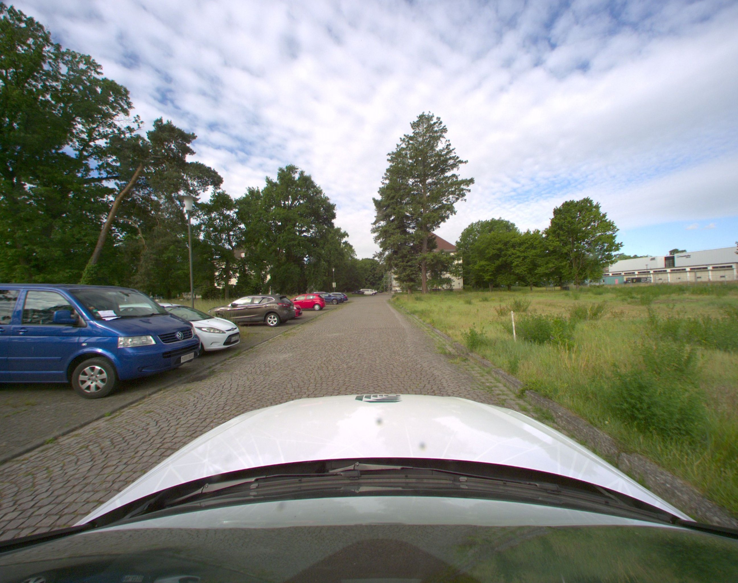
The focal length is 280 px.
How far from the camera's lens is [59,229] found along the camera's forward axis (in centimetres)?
2601

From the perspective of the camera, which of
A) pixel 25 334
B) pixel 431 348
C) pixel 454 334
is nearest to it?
pixel 25 334

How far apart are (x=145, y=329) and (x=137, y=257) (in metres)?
32.2

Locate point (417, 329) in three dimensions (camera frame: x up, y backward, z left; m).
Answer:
(-1.55, -10.89, -1.72)

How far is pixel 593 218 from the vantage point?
32.0 metres

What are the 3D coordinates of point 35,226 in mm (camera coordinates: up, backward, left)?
(5784, -25491, 31248)

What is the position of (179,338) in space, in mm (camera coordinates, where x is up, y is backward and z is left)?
(-973, -5557, 3915)

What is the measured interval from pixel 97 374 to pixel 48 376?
2.79ft

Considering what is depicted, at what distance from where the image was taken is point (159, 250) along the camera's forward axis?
28822mm

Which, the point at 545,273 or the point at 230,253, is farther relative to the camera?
the point at 230,253

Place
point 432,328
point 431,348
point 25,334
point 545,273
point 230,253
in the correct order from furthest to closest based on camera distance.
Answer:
point 230,253
point 545,273
point 432,328
point 431,348
point 25,334

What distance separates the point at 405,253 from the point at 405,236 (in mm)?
3582

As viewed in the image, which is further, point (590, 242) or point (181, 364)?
point (590, 242)

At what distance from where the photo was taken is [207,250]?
36.6 m

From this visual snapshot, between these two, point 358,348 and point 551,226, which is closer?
point 358,348

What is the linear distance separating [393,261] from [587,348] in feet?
140

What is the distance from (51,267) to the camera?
2598 cm

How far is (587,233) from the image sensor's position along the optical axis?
3204cm

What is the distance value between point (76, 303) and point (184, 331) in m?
2.32

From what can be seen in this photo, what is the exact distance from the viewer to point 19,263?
88.4 ft

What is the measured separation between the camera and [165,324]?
5.53 metres

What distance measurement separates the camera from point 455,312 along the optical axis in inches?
642

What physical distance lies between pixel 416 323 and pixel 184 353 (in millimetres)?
9143
